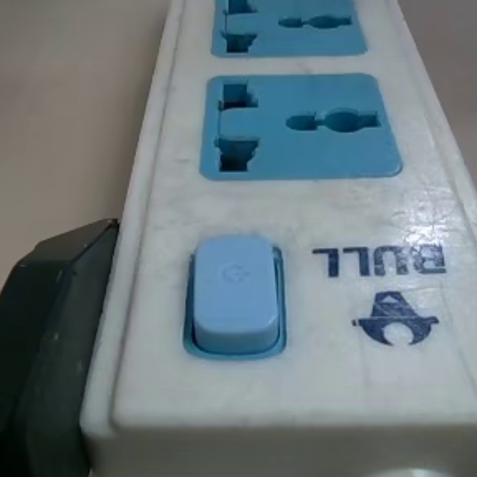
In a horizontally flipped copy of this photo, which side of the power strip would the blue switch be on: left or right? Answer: Right.
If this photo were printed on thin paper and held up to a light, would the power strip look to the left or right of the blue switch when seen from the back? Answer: Left.
